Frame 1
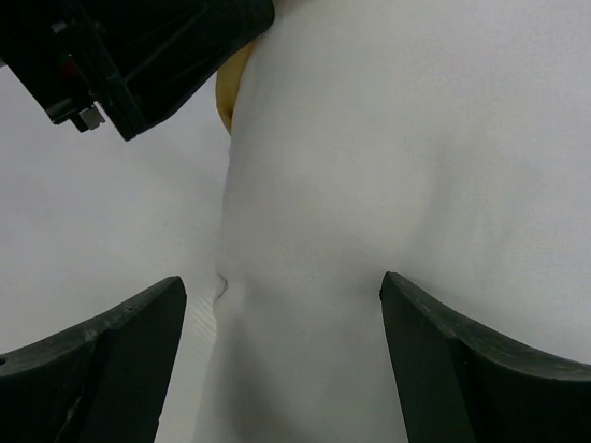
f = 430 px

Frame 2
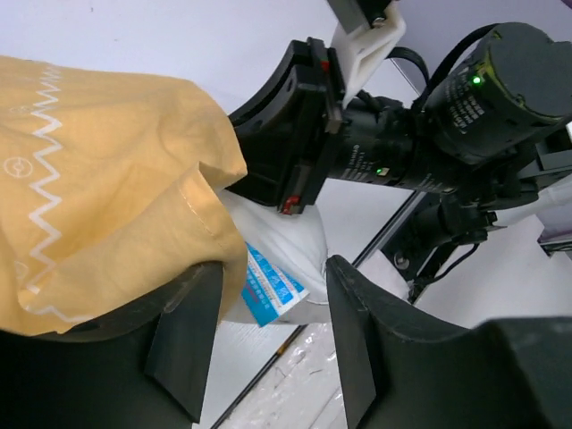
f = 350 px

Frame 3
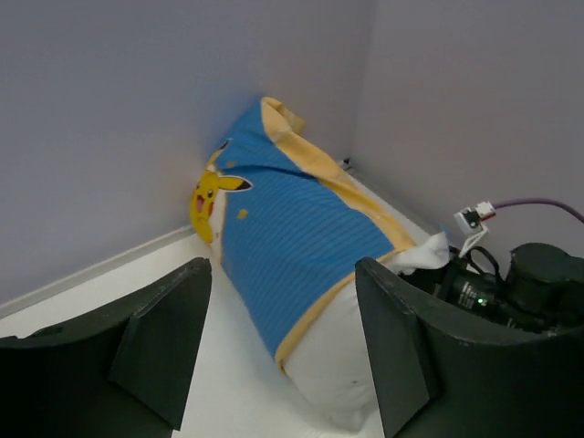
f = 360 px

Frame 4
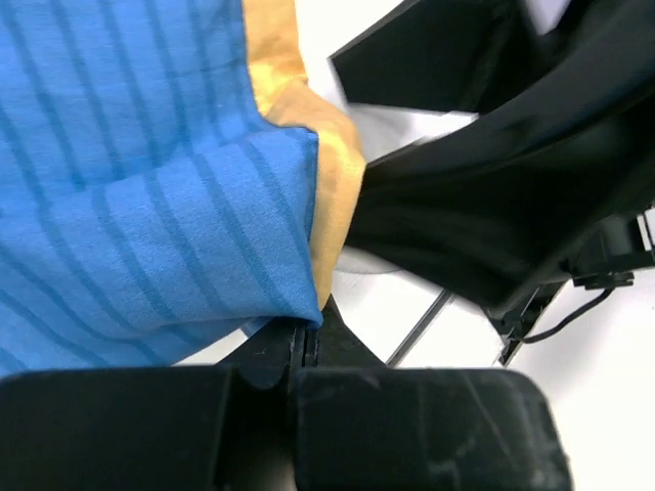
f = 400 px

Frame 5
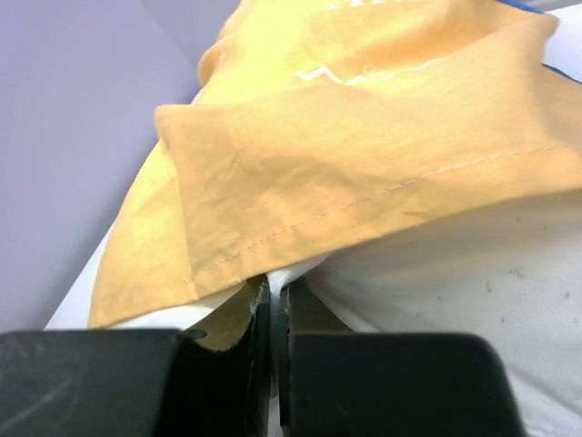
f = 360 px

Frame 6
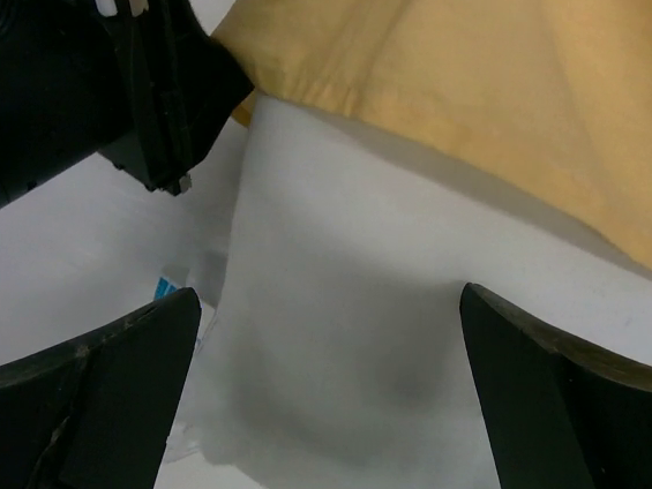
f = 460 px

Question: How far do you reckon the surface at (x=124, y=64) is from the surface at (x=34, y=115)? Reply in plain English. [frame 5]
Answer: They're about 7.9 in apart.

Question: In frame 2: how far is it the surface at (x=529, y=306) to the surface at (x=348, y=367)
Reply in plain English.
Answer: About 29.6 in, straight-line.

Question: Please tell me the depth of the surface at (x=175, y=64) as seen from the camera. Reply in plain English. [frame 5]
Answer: It's about 31.7 in away.

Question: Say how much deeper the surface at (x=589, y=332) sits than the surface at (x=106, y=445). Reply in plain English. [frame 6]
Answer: by 2.2 in

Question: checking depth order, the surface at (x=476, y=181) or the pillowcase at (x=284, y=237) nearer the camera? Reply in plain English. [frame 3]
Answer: Should be the pillowcase at (x=284, y=237).

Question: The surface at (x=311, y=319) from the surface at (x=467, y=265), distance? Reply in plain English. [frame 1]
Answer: Close to 2.4 in.

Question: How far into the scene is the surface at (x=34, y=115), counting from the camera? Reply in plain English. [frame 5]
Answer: Estimated at 24.2 in.

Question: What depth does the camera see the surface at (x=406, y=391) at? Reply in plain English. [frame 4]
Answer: Depth: 1.3 in.

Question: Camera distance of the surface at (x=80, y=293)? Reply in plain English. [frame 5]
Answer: Around 24.1 in.

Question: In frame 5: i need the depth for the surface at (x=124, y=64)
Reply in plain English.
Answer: 28.4 in or so.

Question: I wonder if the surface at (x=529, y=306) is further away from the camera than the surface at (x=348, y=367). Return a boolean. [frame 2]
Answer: True

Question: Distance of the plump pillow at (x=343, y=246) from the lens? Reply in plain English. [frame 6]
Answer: It's roughly 5.9 in from the lens.

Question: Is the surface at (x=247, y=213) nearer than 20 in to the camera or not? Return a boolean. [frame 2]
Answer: True

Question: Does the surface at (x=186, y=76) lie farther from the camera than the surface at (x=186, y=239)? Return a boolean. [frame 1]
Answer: False

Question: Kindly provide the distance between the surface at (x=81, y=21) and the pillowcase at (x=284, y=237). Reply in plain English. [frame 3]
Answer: Around 17.2 in, point to point.

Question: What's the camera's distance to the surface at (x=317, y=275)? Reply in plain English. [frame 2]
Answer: It's 9.8 in away.

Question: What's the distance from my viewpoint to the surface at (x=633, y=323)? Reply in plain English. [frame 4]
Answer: 23.0 in from the camera.

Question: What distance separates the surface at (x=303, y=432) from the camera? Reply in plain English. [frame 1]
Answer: The depth is 6.7 in.

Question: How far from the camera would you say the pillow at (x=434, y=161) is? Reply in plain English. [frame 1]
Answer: It's 6.0 in away.

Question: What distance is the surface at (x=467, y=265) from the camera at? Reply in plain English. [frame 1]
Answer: Depth: 5.8 in.

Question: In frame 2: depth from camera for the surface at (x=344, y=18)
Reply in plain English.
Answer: Around 6.9 in.

